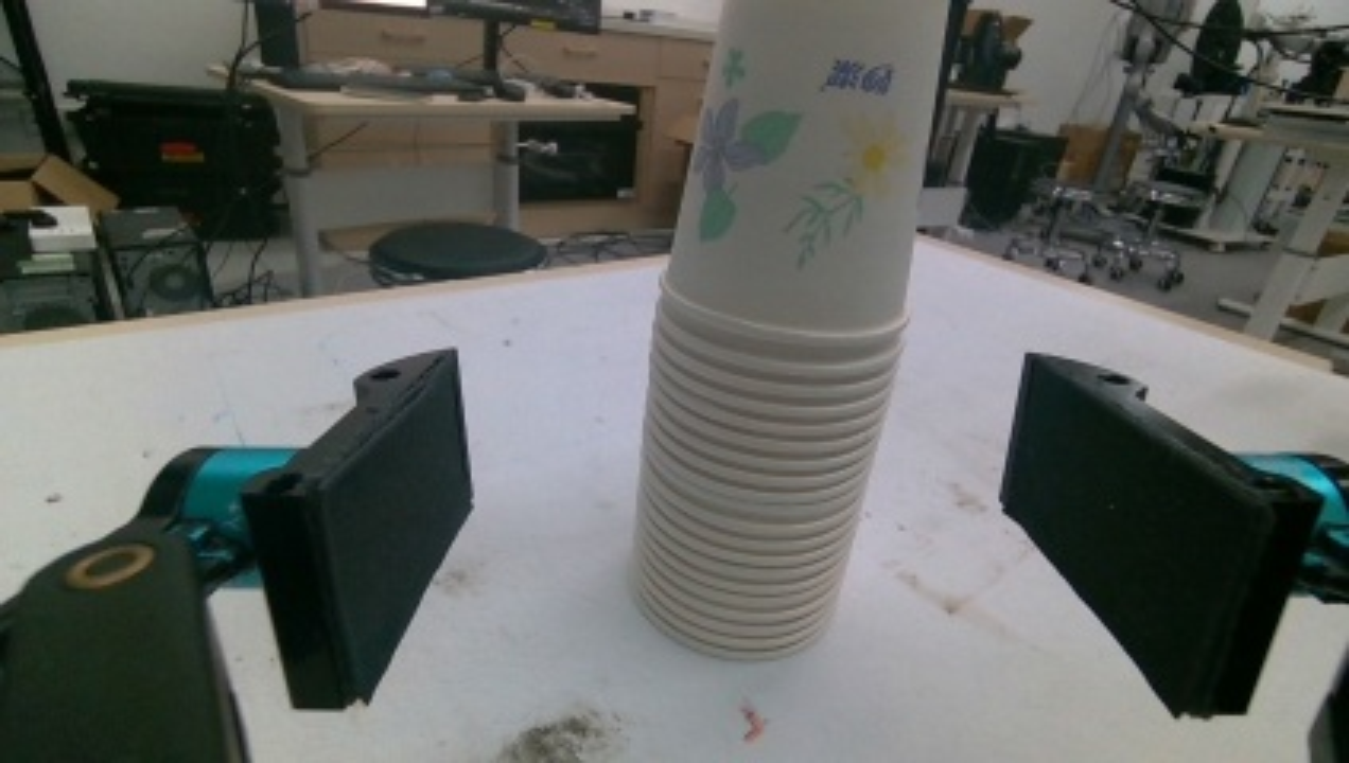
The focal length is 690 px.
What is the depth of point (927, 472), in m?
0.326
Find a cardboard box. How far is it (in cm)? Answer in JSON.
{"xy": [39, 179], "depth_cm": 184.8}
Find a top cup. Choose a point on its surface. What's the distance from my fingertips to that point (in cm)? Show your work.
Where the fingertips would meet: pixel (733, 426), depth ≈ 11.4 cm
Top cup: pixel (800, 211), depth ≈ 16.0 cm
Ahead = object depth − fingertip depth = 16.0 − 11.4 = 4.6 cm
Right of the fingertips ≈ 1.9 cm
Down from the fingertips ≈ -4.7 cm
Straight-line distance = √(ahead² + right² + down²) = √(4.6² + 1.9² + (-4.7)²) = 6.8 cm
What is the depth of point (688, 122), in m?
2.759
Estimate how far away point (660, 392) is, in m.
0.198
